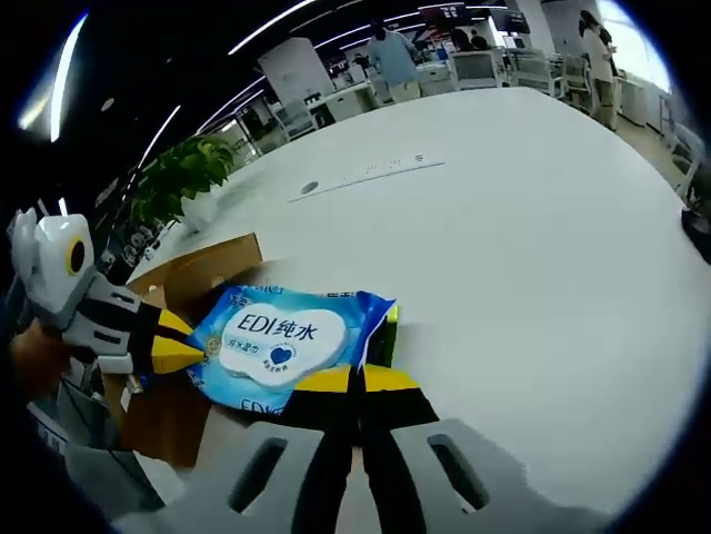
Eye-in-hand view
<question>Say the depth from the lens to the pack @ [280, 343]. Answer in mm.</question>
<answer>152 mm</answer>
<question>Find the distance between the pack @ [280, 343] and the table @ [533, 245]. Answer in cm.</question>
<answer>22.7 cm</answer>
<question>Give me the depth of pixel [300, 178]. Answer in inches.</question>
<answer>19.7 in</answer>
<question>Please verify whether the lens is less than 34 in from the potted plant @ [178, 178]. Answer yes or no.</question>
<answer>yes</answer>
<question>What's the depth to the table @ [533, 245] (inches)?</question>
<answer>6.6 in</answer>
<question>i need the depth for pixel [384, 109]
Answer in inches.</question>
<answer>27.9 in</answer>
